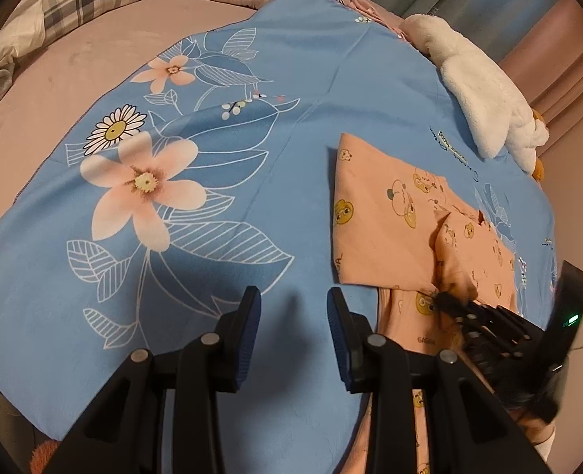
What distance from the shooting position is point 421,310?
8.02 inches

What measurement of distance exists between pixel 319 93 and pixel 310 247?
0.226 metres

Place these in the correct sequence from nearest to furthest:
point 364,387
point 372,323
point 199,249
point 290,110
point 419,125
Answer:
1. point 364,387
2. point 199,249
3. point 372,323
4. point 290,110
5. point 419,125

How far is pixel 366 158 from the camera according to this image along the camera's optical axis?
0.727 feet

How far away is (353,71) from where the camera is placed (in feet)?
1.138

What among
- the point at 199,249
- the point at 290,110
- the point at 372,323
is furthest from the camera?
the point at 290,110

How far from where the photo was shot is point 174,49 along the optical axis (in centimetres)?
23.4

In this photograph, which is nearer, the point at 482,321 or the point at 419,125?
the point at 482,321

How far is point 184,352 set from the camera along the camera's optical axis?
0.067 m

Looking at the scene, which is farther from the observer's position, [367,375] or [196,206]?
[196,206]

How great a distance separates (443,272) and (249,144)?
0.230m

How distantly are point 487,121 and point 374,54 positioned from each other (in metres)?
0.307

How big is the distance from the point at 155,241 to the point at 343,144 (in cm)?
19.0

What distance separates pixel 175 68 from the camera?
0.725ft

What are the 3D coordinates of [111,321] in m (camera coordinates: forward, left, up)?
(0.118, 0.117, -0.055)

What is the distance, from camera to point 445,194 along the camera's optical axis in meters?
0.301

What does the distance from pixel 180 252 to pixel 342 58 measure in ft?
1.394

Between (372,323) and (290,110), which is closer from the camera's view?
(372,323)

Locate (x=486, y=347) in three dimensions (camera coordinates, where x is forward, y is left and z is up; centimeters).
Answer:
(12.9, -15.2, -8.8)

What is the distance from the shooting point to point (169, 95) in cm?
20.3

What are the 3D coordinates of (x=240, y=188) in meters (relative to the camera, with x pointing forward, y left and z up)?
(0.191, 0.042, 0.039)

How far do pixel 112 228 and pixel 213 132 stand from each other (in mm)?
119

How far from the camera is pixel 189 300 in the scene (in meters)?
0.145
